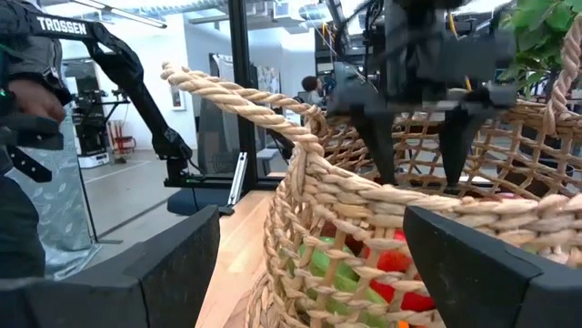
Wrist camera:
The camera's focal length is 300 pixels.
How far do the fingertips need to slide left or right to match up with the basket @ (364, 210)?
2.9 cm right, roughly.

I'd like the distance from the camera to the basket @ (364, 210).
I'd say 15.4 cm.

